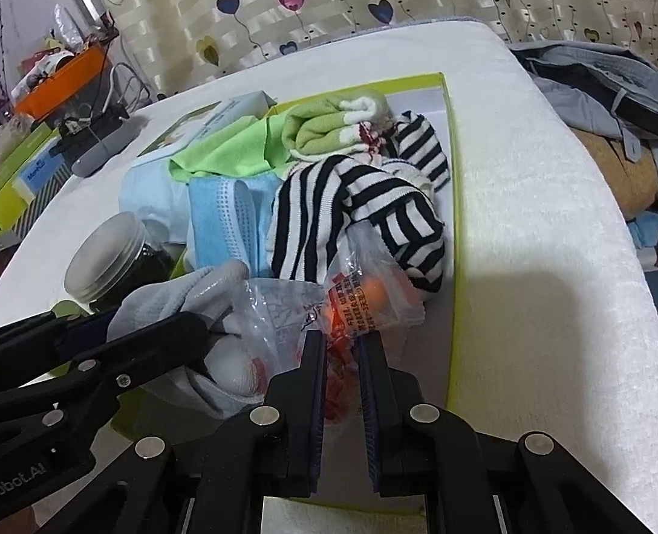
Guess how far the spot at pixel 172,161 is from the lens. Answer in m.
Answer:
About 0.21 metres.
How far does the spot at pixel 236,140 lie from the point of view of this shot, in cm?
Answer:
About 21 centimetres.
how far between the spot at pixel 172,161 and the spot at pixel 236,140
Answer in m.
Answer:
About 0.04 metres.
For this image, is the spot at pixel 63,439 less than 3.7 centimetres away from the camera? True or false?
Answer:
False.
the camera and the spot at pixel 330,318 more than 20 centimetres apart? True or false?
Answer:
False.
